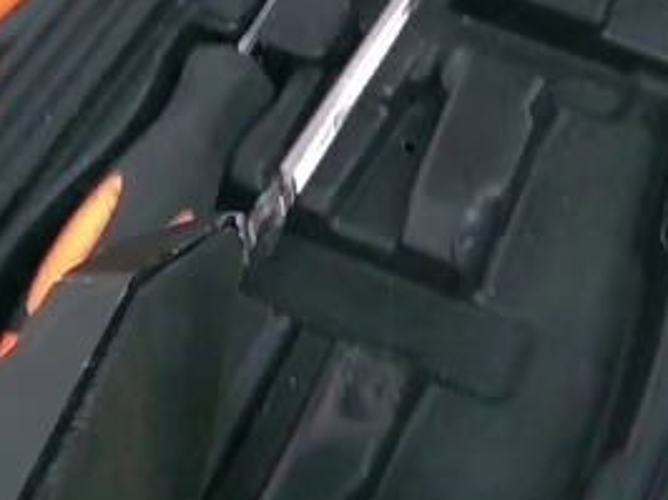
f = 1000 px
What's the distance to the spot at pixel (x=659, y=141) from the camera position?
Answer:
approx. 8.4 inches
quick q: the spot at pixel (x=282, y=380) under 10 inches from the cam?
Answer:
yes
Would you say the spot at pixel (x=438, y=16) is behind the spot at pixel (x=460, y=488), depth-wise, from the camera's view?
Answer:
yes
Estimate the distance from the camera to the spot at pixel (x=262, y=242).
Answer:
approx. 8.0 inches
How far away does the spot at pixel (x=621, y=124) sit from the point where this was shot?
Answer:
approx. 8.6 inches
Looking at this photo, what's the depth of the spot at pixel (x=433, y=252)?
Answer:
approx. 7.8 inches
